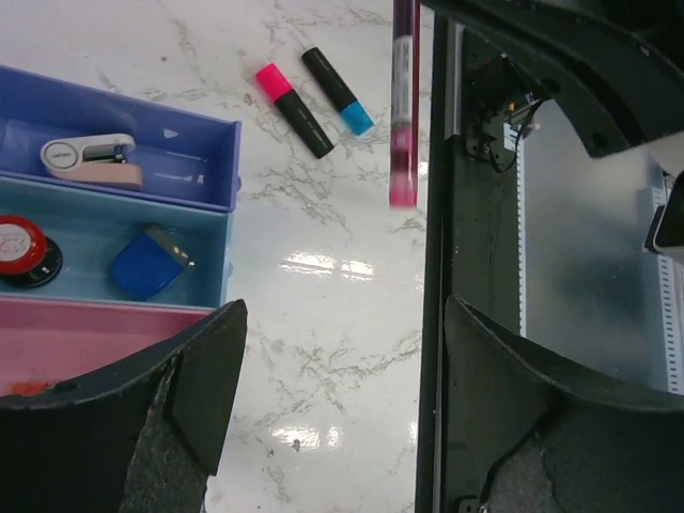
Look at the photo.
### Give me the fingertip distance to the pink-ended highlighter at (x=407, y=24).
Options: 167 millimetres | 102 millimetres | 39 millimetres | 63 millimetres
102 millimetres

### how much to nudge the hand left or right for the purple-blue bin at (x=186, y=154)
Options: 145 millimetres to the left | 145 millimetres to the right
145 millimetres to the left

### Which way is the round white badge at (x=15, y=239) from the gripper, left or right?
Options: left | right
left

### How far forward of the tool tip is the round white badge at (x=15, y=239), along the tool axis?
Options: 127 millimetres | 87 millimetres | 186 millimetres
87 millimetres

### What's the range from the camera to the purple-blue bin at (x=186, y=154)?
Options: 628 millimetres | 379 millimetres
379 millimetres

